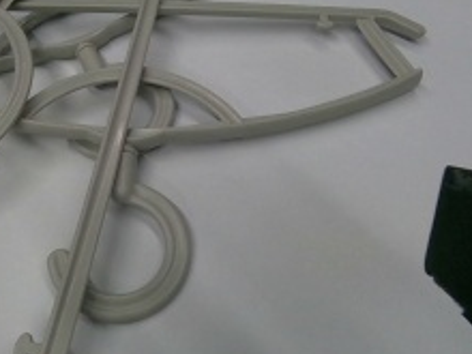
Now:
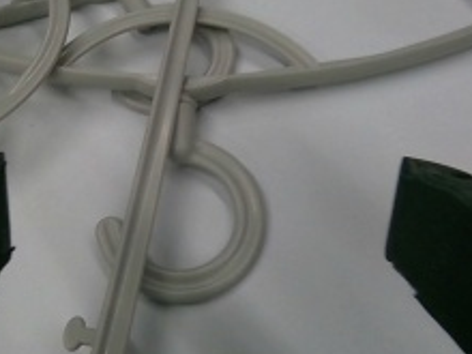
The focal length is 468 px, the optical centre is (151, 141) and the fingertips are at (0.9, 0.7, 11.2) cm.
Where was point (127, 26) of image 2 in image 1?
[83, 83]
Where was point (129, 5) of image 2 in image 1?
[86, 64]
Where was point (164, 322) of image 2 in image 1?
[99, 339]
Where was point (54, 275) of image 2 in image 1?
[8, 299]
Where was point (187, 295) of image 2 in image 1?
[121, 315]
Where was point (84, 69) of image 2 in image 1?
[44, 121]
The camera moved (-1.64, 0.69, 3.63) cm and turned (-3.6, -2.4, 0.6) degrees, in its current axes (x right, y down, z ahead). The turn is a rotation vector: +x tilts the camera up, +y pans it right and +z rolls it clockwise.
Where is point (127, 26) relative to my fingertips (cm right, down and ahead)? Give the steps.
Match in image 1: (83, 83)
Lens distortion: small
Without the rotation = (83, 83) rotated by (3.6, 2.4, -0.6) degrees = (102, 54)
Parallax in y = 54 - 26 = 28 px
Pixels from centre = 54 - 141 = -87 px
Depth = (focal length · move down - pixels from centre · move ahead) / parallax = (468 · 0.69 - (-87) · 3.63) / 28 = (322.92 - (-315.81)) / 28 = 638.73 / 28 = 22.8 cm
Right of the camera = (x - centre x) · depth / focal length = (127 - 151) · 22.8 / 468 = -1.2 cm
Down from the camera = (y - centre y) · depth / focal length = (26 - 141) · 22.8 / 468 = -5.6 cm
Offset = (right, down, depth) - fingertips = (-1.2, -5.6, 22.8) - (0.9, 0.7, 11.2) = (-2.1, -6.3, 11.6) cm
If I closed now, would that point be between the fingertips? no
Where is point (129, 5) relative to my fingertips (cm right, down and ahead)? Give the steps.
Match in image 1: (86, 64)
Lens distortion: small
Without the rotation = (86, 64) rotated by (3.6, 2.4, -0.6) degrees = (104, 34)
Parallax in y = 34 - 5 = 29 px
Pixels from centre = 34 - 141 = -107 px
Depth = (focal length · move down - pixels from centre · move ahead) / parallax = (468 · 0.69 - (-107) · 3.63) / 29 = (322.92 - (-388.41)) / 29 = 711.33 / 29 = 24.5 cm
Right of the camera = (x - centre x) · depth / focal length = (129 - 151) · 24.5 / 468 = -1.2 cm
Down from the camera = (y - centre y) · depth / focal length = (5 - 141) · 24.5 / 468 = -7.1 cm
Offset = (right, down, depth) - fingertips = (-1.2, -7.1, 24.5) - (0.9, 0.7, 11.2) = (-2.1, -7.8, 13.3) cm
If I closed now, would that point be between the fingertips? no
